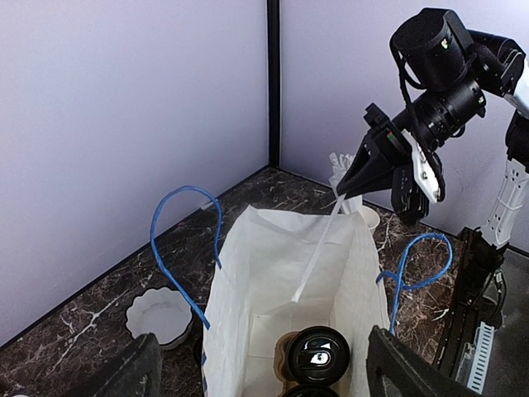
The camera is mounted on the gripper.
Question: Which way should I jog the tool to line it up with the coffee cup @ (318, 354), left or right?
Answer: right

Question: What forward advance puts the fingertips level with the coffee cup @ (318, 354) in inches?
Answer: 6.1 in

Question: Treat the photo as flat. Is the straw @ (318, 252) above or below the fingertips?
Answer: above

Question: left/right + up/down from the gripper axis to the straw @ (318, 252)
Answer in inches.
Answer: 3.3 in right, 5.8 in down

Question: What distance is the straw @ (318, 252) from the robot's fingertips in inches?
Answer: 12.7 in

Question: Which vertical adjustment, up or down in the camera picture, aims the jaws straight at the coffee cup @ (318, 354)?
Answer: down

